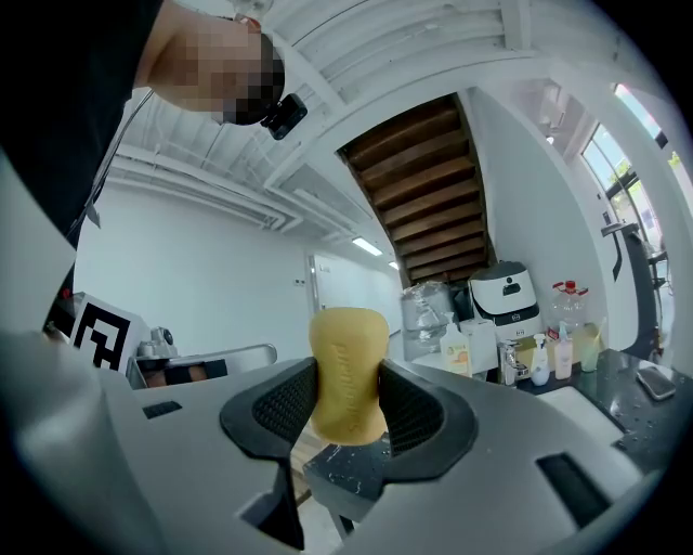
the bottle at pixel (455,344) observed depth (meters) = 0.45
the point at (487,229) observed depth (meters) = 1.60
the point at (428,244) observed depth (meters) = 2.00
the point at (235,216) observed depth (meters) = 1.71
